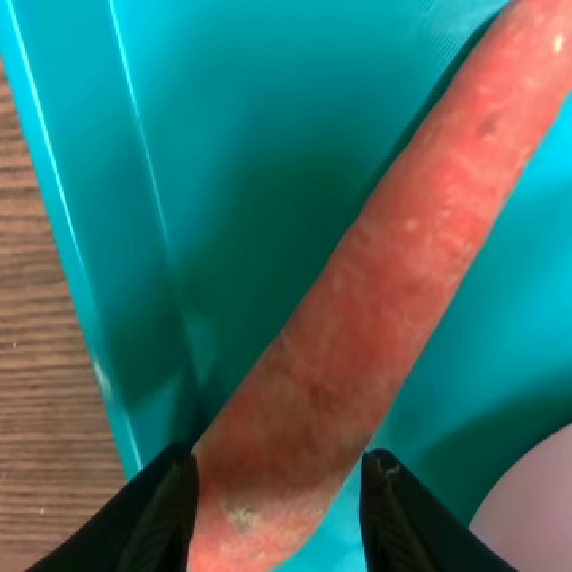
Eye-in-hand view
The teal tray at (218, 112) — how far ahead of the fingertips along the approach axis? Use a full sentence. Looking down the gripper's axis, the fingertips are behind the teal tray at (218, 112) by 1.3 in.
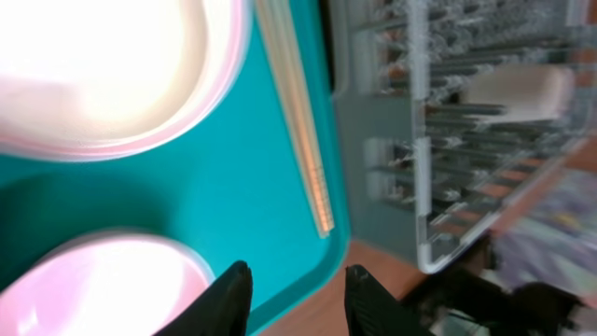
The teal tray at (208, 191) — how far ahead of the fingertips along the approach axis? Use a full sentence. Looking down the gripper's axis, the fingertips are behind the teal tray at (208, 191) by 5.3 in.
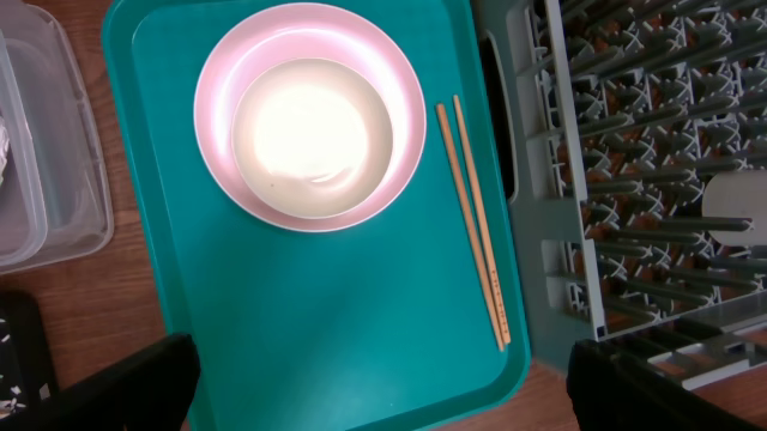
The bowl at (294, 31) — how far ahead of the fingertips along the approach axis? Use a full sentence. Looking down the gripper's axis, the fingertips are behind the bowl at (294, 31) by 11.3 in.
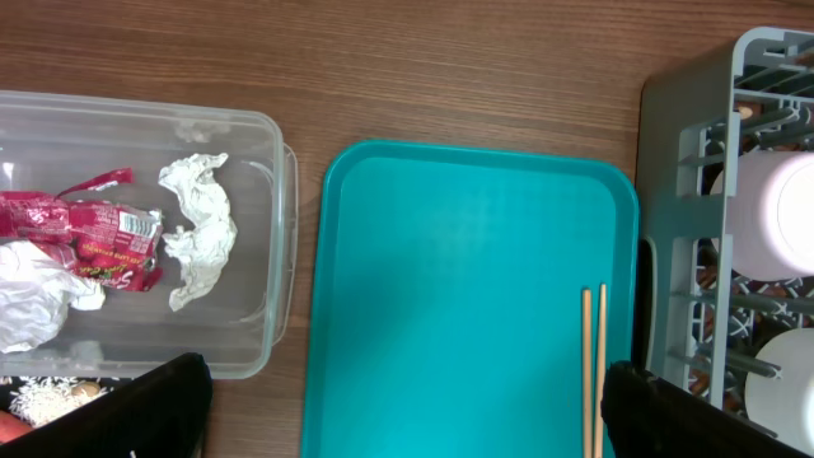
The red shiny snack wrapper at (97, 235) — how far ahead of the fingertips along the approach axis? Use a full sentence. Looking down the gripper's axis, the fingertips are behind the red shiny snack wrapper at (97, 235) by 9.4 in.
